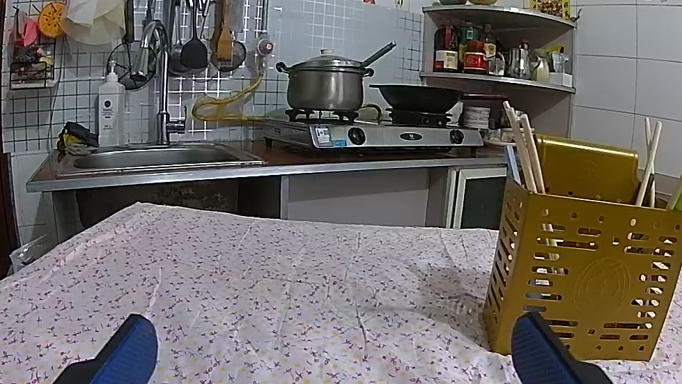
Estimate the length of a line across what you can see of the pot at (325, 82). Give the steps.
Actual size ≈ 16.9 cm
Edges: (336, 57), (342, 111)
Size in the image = √((342 − 336)² + (111 − 57)²) = 54 px
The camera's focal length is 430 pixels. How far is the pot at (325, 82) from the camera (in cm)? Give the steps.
Distance = focal length × actual size / size in the image = 430 × 16.9 / 54 = 134.6 cm
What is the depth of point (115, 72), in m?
1.24
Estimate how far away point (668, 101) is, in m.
1.35
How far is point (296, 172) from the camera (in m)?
1.05
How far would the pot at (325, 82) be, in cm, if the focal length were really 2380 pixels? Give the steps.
Distance = focal length × actual size / size in the image = 2380 × 16.9 / 54 = 744.9 cm
